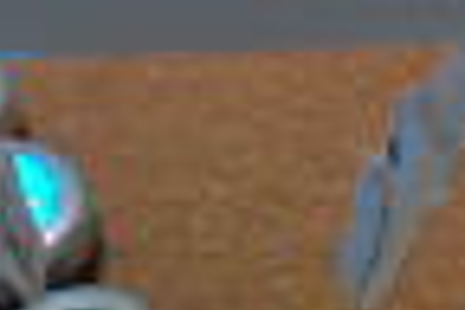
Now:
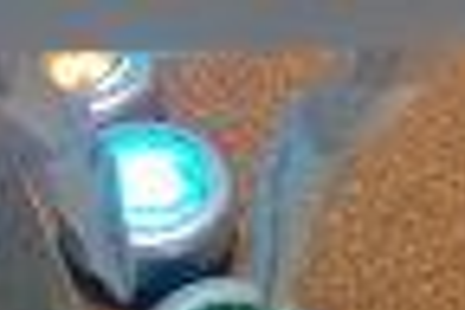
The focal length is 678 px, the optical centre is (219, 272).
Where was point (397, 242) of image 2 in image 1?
[257, 236]
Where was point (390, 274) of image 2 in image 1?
[251, 269]
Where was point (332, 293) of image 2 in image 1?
[197, 292]
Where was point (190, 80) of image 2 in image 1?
[55, 95]
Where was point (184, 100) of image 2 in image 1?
[49, 114]
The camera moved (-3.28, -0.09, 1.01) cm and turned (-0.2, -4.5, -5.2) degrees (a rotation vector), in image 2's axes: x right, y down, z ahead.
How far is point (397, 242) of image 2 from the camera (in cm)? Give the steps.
Same point in image 1: (257, 236)
Lens distortion: small
With the camera's turn undone = (257, 236) rotated by (0.2, 4.5, 5.2) degrees = (314, 239)
Parallax in x = 314 - 397 = -83 px
Pixels from centre = 314 - 219 = 95 px
Depth = (focal length · move right - pixels from centre · move ahead) / parallax = (678 · (-3.28) - 95 · 1.01) / (-83) = (-2223.84 - 95.95) / (-83) = -2319.79 / (-83) = 27.9 cm
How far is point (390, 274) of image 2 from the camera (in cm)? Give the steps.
Same point in image 1: (251, 269)
Lens distortion: small
With the camera's turn undone = (251, 269) rotated by (0.2, 4.5, 5.2) degrees = (305, 272)
Parallax in x = 305 - 390 = -85 px
Pixels from centre = 305 - 219 = 86 px
Depth = (focal length · move right - pixels from centre · move ahead) / parallax = (678 · (-3.28) - 86 · 1.01) / (-85) = (-2223.84 - 86.86) / (-85) = -2310.7 / (-85) = 27.2 cm
